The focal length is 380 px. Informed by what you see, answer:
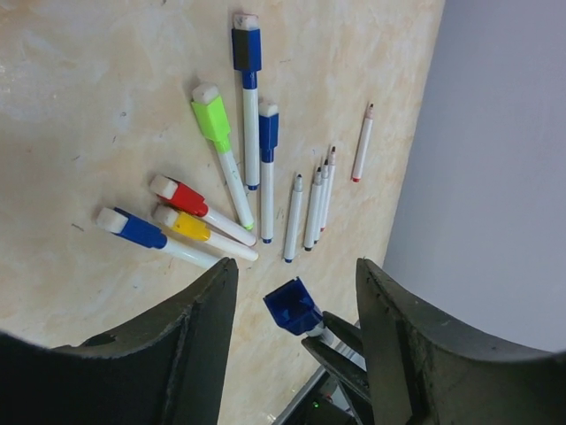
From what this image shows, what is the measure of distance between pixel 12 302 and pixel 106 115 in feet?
0.293

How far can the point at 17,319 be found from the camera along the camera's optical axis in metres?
0.168

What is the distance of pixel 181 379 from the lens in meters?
0.070

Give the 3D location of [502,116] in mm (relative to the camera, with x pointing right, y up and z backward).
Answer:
(335, 146, -566)

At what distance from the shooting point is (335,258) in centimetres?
47.5

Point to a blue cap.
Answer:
(294, 305)

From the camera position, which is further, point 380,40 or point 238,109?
point 380,40

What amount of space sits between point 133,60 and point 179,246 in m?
0.103

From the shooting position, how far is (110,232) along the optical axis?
0.631 feet

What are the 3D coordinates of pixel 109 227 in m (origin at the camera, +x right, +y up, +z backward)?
(-0.080, -0.007, -0.179)

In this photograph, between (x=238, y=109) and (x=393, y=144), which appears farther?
(x=393, y=144)

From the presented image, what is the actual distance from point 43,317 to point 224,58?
161 mm

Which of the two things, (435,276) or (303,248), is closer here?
(303,248)

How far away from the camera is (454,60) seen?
58.2 centimetres

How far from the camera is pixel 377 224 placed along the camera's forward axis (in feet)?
1.887

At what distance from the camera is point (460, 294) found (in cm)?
69.8

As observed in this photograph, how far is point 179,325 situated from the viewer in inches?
3.11

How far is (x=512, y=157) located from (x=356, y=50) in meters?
0.375
